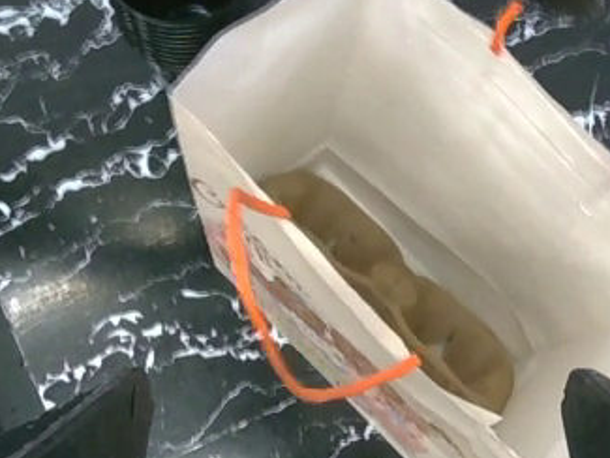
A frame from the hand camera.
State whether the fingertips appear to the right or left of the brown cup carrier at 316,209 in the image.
Right.
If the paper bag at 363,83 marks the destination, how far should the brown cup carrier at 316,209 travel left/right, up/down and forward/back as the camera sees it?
Right: 1.4 inches, then up: 2.3 inches, then back: 5.0 inches.
